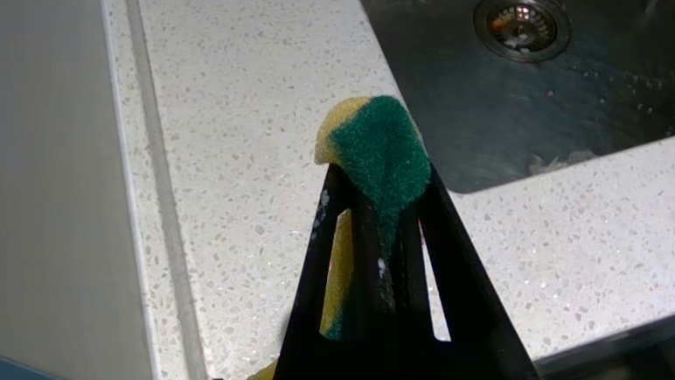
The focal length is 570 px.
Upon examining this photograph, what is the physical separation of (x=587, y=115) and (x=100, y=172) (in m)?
0.563

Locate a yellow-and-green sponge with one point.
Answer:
[377, 151]

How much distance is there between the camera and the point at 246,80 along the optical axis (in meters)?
0.386

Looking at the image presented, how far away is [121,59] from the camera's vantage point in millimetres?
336

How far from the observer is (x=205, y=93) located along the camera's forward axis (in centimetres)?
38.0

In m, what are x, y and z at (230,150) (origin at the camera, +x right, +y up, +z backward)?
(-0.069, 0.026, -0.362)

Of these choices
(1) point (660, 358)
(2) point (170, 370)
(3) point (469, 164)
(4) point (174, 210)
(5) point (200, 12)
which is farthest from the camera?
(1) point (660, 358)

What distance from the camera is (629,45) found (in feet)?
2.284

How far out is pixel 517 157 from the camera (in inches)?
24.66

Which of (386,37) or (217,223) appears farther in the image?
(386,37)

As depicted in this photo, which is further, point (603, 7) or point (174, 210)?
point (603, 7)

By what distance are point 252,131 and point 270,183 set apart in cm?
4.0

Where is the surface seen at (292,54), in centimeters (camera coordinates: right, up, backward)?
(-3.2, 9.5, -39.7)

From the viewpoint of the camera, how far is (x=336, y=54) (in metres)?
0.399

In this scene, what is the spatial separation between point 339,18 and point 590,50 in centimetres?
42.0

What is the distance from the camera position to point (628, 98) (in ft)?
2.176

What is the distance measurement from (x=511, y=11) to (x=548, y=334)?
52.2cm

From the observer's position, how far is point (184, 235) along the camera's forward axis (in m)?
0.337
